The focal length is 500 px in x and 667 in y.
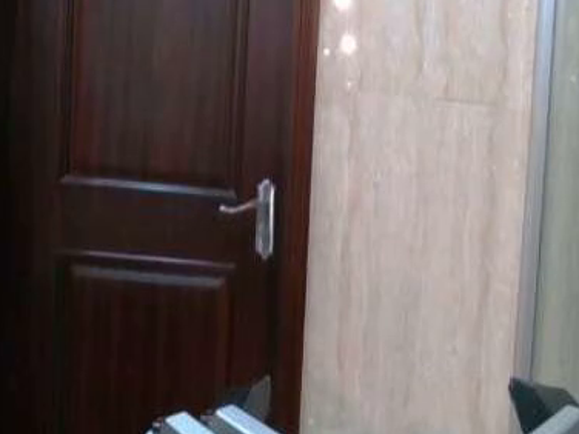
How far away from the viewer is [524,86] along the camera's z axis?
1127 millimetres

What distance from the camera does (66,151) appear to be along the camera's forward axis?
4.408 feet

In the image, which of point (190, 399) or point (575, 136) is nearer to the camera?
point (575, 136)

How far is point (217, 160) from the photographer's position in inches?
51.45

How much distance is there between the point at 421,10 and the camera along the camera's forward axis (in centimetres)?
115.0

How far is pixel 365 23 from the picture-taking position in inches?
45.83

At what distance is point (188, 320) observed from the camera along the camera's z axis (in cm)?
132.3

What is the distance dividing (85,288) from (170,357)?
0.816 feet

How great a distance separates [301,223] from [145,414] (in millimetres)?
565

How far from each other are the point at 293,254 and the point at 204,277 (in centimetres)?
27.2

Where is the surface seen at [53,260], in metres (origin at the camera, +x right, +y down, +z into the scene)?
(-0.585, 0.083, 1.354)

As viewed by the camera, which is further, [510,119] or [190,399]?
[190,399]

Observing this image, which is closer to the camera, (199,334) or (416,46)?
(416,46)

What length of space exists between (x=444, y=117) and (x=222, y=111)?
0.555 metres

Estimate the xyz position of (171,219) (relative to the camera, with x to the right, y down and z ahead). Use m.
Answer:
(-0.291, 0.003, 1.321)

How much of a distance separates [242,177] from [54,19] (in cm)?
54.6

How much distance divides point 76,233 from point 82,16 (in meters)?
0.407

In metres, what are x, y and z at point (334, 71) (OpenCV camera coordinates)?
(0.110, -0.259, 1.173)

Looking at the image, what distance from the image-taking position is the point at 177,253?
4.337 ft

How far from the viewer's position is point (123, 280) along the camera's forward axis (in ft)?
4.389

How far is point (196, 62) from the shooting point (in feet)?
4.295
